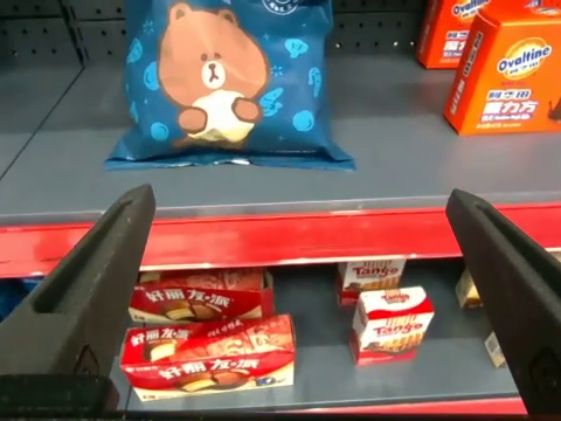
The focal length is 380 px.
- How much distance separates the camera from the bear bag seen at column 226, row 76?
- About 25.7cm.
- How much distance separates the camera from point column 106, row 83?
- About 41.2cm.
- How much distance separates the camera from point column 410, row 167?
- About 30.5cm.
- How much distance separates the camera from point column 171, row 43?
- About 25.2cm.
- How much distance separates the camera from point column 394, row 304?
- About 51.0cm.
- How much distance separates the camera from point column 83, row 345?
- About 7.6cm.
